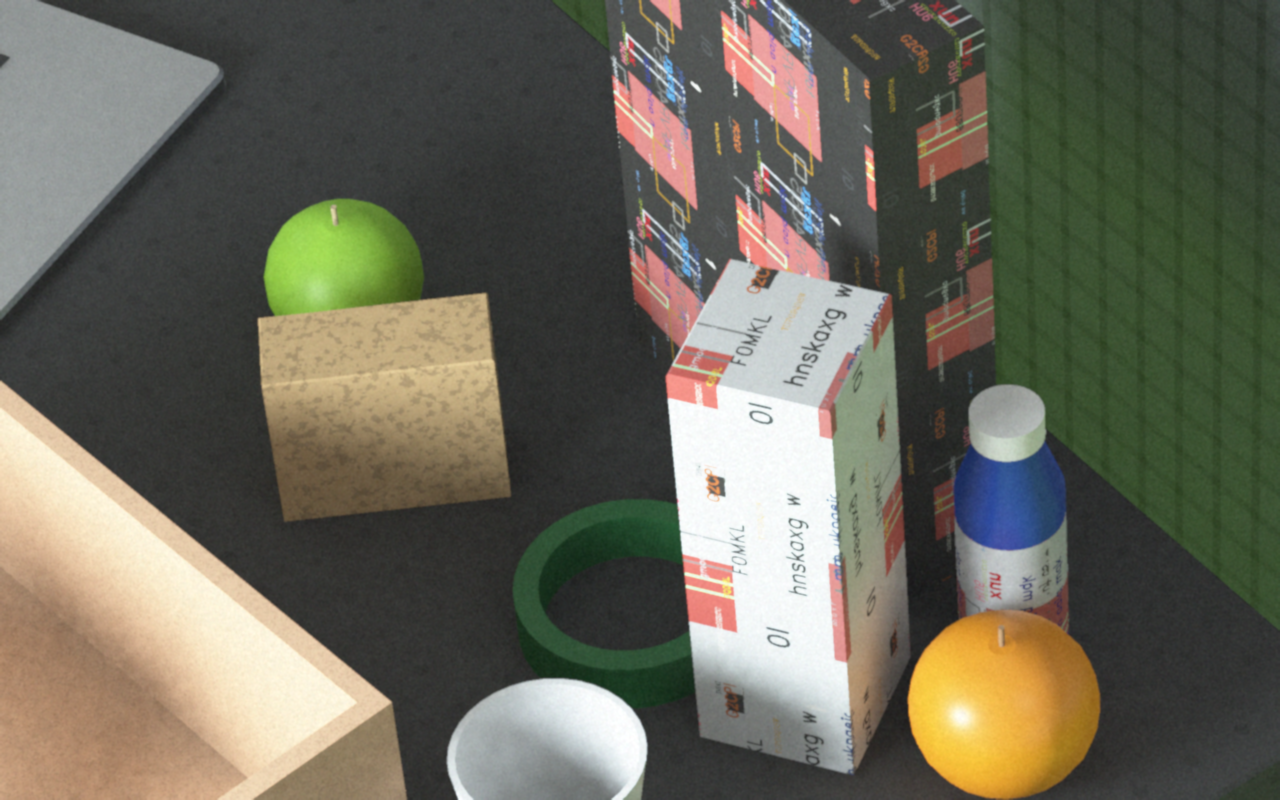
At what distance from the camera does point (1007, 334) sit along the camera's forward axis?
8.580 feet

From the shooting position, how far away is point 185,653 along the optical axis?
7.303ft

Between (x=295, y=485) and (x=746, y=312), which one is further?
(x=295, y=485)

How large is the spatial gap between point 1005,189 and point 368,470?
14.91 inches

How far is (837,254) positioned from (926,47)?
0.395ft

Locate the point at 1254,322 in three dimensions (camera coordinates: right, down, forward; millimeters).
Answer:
(270, -34, 2408)

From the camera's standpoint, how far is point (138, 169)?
2.503 m

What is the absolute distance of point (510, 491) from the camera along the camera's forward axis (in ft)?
7.718

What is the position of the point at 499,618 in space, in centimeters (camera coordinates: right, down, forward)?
(-5.9, 9.2, 230.3)

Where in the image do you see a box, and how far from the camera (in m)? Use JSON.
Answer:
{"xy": [822, 192], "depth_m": 2.167}

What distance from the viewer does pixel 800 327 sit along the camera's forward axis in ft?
6.932

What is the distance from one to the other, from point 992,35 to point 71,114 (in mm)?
426

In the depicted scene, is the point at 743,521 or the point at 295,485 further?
the point at 295,485

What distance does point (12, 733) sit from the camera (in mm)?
2272

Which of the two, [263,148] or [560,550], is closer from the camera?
[560,550]

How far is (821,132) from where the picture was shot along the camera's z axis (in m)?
2.142

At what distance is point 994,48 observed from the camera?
2.490 metres

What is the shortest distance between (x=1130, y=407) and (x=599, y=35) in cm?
43.6
